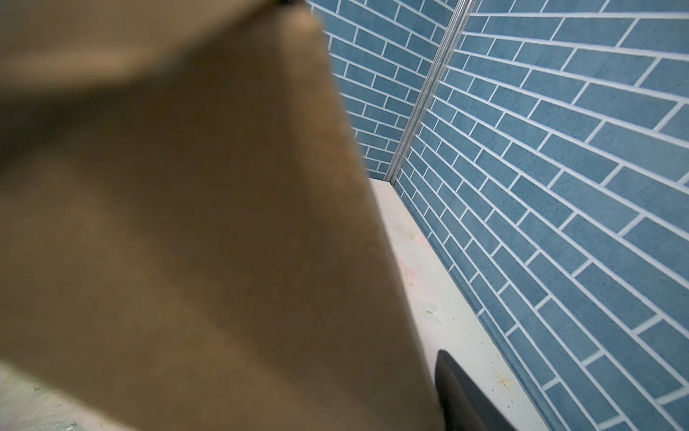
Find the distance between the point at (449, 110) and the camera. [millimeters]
About 718 millimeters.
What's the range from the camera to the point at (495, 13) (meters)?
0.602 meters from the camera.
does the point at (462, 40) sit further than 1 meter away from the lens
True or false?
false
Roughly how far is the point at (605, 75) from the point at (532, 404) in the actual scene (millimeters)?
The distance is about 516 millimeters.
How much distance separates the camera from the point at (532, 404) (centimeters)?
The camera is 40.4 centimeters from the point at (532, 404).
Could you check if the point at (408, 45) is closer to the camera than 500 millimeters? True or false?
false
